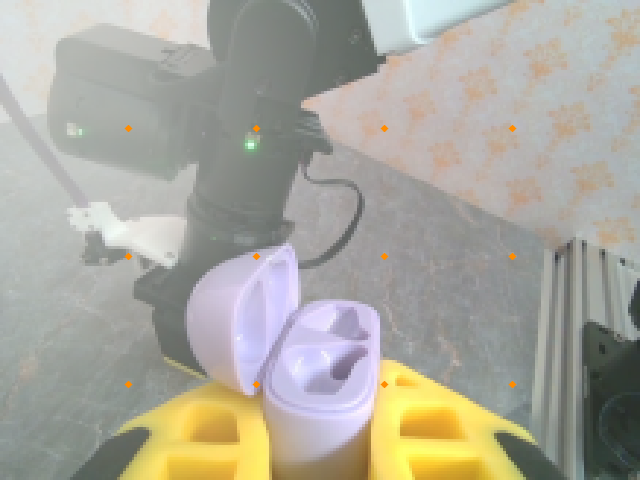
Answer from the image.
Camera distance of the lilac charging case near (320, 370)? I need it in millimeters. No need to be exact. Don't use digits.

Seventy-eight millimetres

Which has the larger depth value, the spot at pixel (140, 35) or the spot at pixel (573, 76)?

The spot at pixel (573, 76)

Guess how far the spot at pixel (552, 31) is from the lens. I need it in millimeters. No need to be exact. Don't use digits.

Five hundred thirty-one millimetres

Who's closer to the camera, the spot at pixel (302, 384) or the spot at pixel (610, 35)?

The spot at pixel (302, 384)

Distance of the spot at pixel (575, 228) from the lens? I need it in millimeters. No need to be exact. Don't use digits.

Six hundred thirty-one millimetres

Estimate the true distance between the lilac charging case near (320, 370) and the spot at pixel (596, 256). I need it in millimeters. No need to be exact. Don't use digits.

Six hundred eighty-one millimetres

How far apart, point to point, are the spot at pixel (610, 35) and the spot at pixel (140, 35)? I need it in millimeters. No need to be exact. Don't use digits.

Five hundred eighty-two millimetres

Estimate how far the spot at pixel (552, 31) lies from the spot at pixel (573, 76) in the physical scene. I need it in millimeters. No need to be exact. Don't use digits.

Sixty-eight millimetres

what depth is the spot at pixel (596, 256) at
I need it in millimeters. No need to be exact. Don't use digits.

Six hundred three millimetres

